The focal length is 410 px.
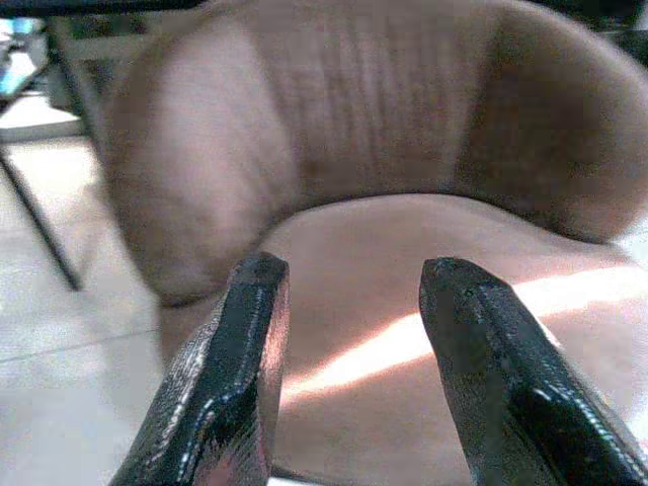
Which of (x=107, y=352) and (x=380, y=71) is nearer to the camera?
(x=380, y=71)

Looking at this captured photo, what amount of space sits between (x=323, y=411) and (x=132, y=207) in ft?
1.072

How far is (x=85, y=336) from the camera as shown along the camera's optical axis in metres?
0.985

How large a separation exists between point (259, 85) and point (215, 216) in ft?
0.766

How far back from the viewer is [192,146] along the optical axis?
0.533 meters

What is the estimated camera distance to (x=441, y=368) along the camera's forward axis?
93mm

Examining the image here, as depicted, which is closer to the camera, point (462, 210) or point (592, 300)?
point (592, 300)

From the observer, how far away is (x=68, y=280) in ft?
3.584

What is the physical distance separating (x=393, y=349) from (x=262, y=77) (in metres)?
0.454

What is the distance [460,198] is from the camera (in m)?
0.810

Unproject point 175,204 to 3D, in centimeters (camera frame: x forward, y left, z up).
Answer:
(50.7, 18.3, 4.5)

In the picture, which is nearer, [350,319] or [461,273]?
[461,273]

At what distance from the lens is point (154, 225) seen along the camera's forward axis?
501 millimetres

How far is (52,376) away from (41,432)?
0.421ft

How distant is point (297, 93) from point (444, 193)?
1.169ft

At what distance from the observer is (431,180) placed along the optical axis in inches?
31.66

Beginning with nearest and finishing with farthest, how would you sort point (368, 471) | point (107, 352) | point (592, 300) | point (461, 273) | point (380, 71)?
point (461, 273) → point (368, 471) → point (592, 300) → point (380, 71) → point (107, 352)

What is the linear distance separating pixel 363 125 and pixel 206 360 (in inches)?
27.69

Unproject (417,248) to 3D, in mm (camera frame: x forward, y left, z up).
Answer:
(645, -149, -12)

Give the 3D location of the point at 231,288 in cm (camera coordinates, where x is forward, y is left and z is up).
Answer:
(7.7, 1.7, -0.9)

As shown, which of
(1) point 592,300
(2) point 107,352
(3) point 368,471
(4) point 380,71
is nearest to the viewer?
(3) point 368,471

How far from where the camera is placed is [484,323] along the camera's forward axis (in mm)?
68

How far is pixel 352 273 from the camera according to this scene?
58.9cm
